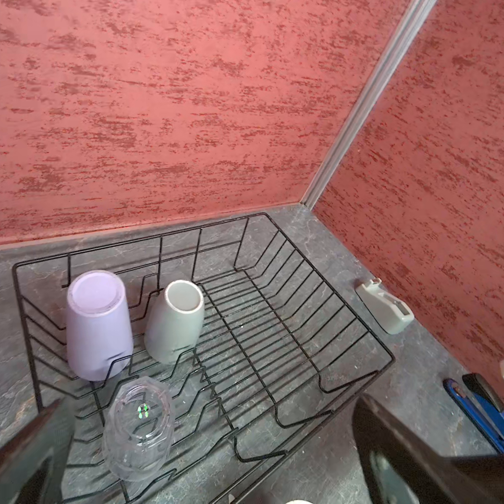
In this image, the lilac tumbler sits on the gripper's left.
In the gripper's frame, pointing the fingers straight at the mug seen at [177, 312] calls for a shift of 1.7 inches left and 5.5 inches down.
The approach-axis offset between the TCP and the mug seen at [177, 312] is 8.8 inches.
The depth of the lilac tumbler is 12.2 inches.
